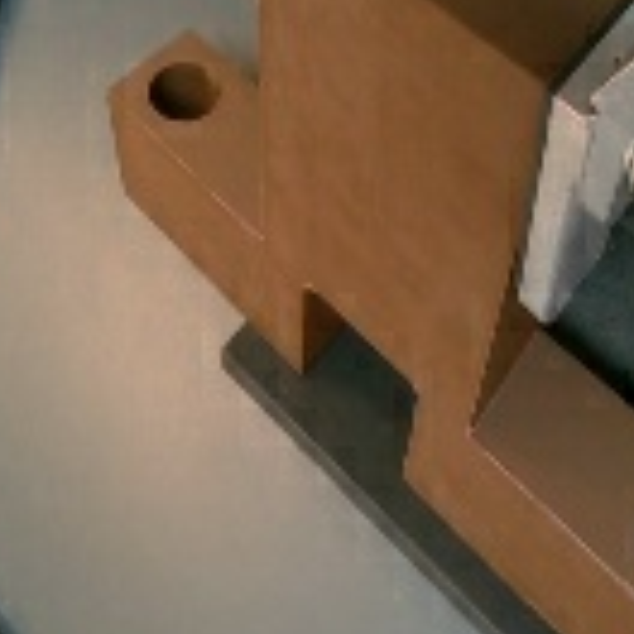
The z-distance from the camera to the spot at (333, 132) is 0.142 m.
Of the two, the spot at (31, 213) and the spot at (492, 93), the farther is the spot at (31, 213).
Of the spot at (338, 453) and the spot at (391, 564), the one nearer the lens is the spot at (338, 453).
The segment joining the spot at (492, 93) and the spot at (338, 266) has a length of 0.058 m.
